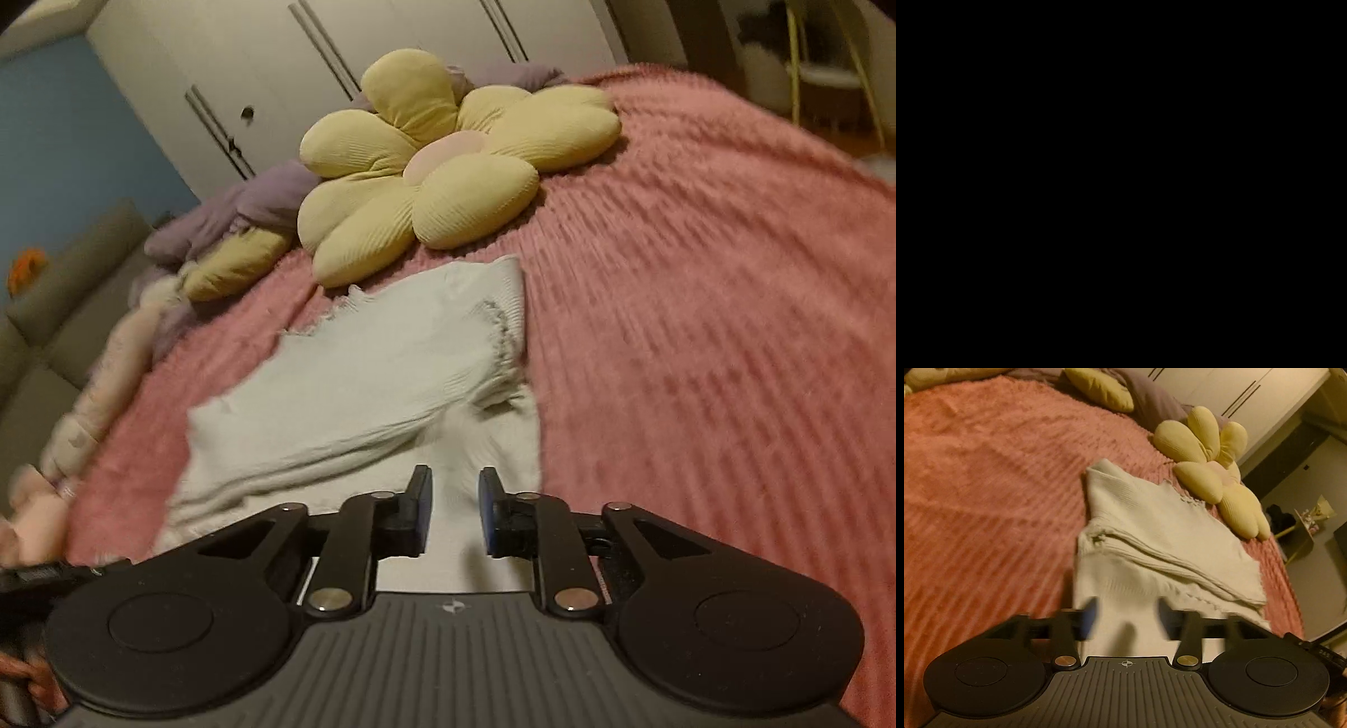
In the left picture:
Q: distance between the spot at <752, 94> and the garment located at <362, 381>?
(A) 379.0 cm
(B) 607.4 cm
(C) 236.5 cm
C
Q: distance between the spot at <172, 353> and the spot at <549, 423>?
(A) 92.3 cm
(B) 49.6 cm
A
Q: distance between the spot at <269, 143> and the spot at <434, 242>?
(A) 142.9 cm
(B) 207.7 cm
B
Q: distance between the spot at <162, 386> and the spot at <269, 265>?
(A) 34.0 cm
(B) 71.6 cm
A
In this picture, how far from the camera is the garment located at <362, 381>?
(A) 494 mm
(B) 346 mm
B
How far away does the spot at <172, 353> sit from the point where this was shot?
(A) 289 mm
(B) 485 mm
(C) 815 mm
C
